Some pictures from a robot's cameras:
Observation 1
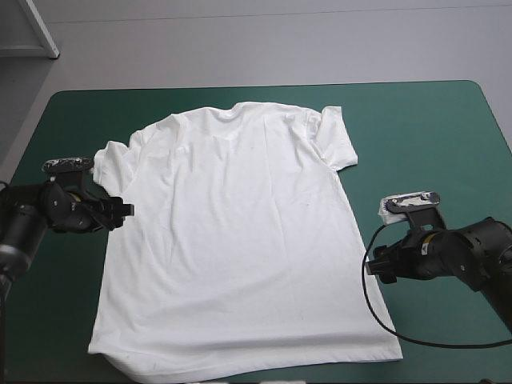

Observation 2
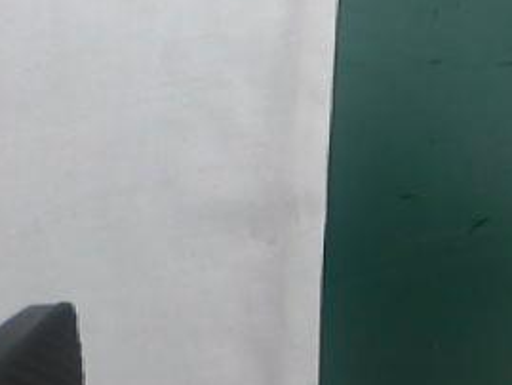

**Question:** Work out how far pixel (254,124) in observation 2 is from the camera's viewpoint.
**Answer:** 23.9 cm

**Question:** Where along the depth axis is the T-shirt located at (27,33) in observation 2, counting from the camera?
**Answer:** 24.4 cm

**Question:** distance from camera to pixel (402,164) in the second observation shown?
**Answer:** 23.7 cm

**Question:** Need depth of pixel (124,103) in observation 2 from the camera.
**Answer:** 24.3 cm

